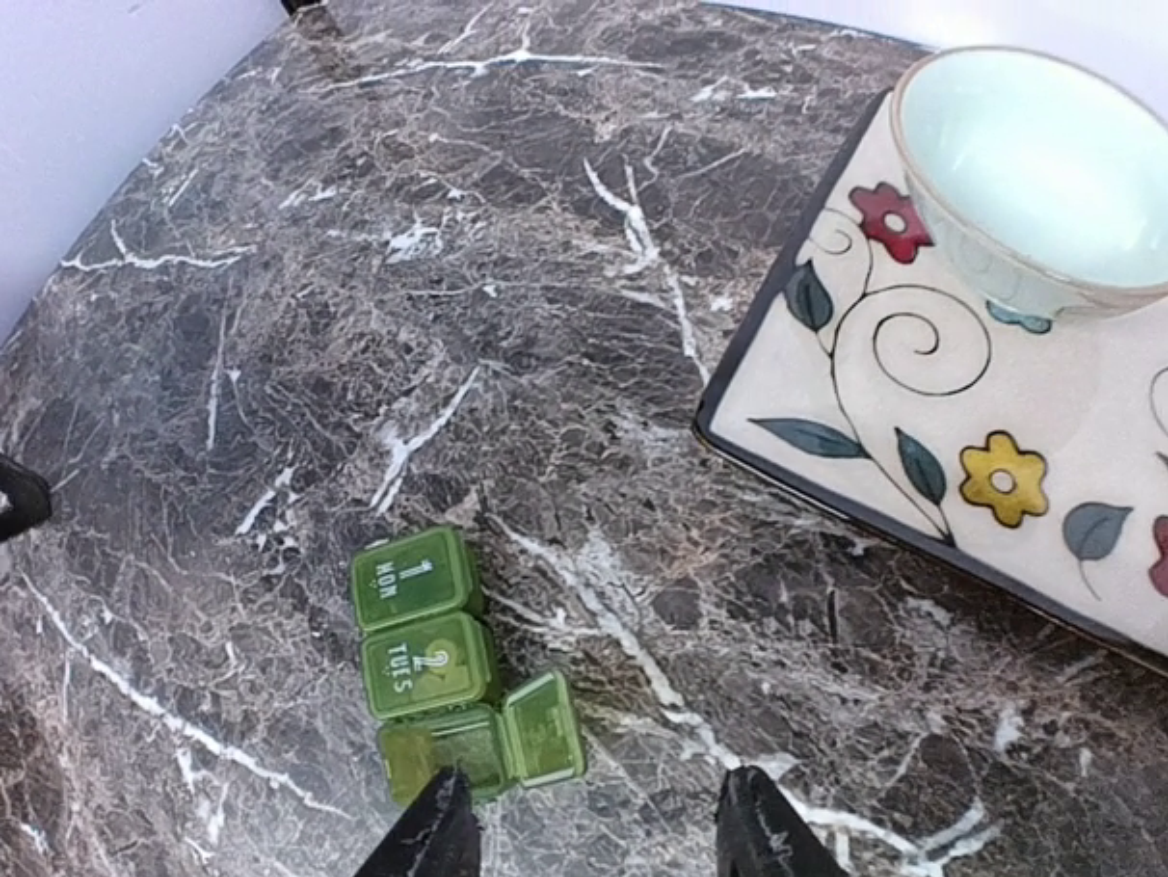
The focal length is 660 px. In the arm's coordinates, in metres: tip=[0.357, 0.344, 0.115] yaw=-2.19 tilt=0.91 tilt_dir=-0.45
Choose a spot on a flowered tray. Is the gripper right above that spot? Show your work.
Flowered tray: at (1080, 559)
Spot straight below the gripper: (675, 778)
Offset right in the image ≈ 0.134 m
Offset up in the image ≈ 0.051 m
Image right, in the arm's axes = (cos(yaw), sin(yaw)) = (cos(-2.19), sin(-2.19)) = (-0.580, -0.814)
Image up, in the arm's axes = (-sin(yaw), cos(yaw)) = (0.814, -0.580)
Move = offset right * image right + offset up * image up = 0.134 * (-0.580, -0.814) + 0.051 * (0.814, -0.580) = (-0.036, -0.139) m
Target = tip + move = (0.357, 0.344) + (-0.036, -0.139) = (0.321, 0.205) m
Length of the move = sqrt((-0.036)^2 + (-0.139)^2) = 0.144 m
Lined up (within 0.02 m)? 0.144 >= 0.02, so no
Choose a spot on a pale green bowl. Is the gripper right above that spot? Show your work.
Pale green bowl: at (1061, 184)
Spot straight below the gripper: (675, 778)
Offset right in the image ≈ 0.165 m
Offset up in the image ≈ 0.182 m
Image right, in the arm's axes = (cos(yaw), sin(yaw)) = (cos(-2.19), sin(-2.19)) = (-0.580, -0.814)
Image up, in the arm's axes = (-sin(yaw), cos(yaw)) = (0.814, -0.580)
Move = offset right * image right + offset up * image up = 0.165 * (-0.580, -0.814) + 0.182 * (0.814, -0.580) = (0.052, -0.240) m
Target = tip + move = (0.357, 0.344) + (0.052, -0.240) = (0.409, 0.104) m
Length of the move = sqrt(0.052^2 + (-0.240)^2) = 0.246 m
Lined up (within 0.02 m)? 0.246 >= 0.02, so no
